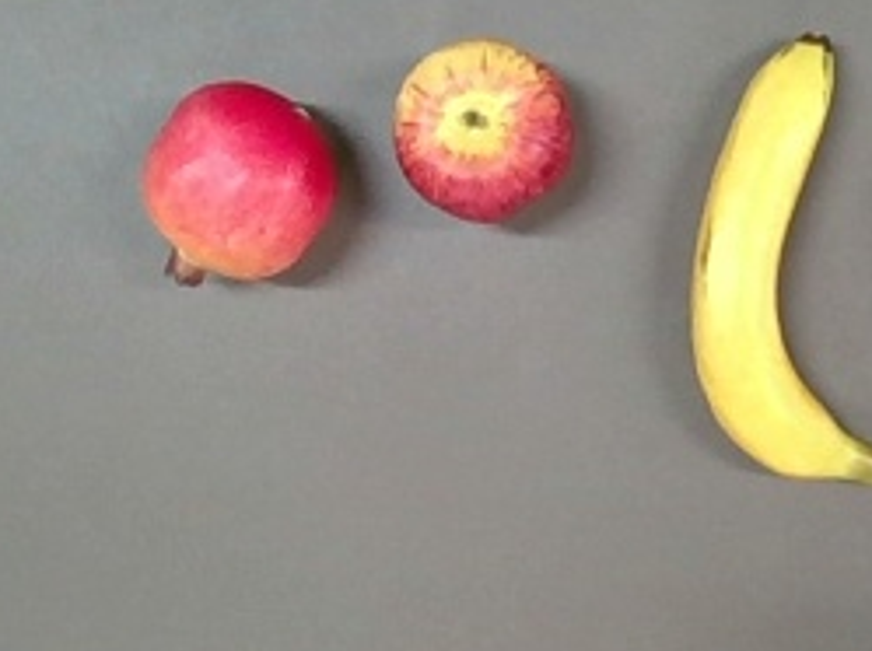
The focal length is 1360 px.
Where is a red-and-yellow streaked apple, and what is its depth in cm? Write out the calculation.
Pixel: (485, 131)
Opposite edges: (483, 40), (483, 222)
Span in pixels = 222 - 40 = 182 px
True span: about 7.1 cm
Distance = focal length * true span / span in pixels = 1360 * 7.1 / 182 = 53.1 cm
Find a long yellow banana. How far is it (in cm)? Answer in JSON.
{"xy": [758, 264], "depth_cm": 55.9}
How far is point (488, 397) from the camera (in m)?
0.609
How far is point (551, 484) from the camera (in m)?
0.612
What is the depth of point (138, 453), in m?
0.619
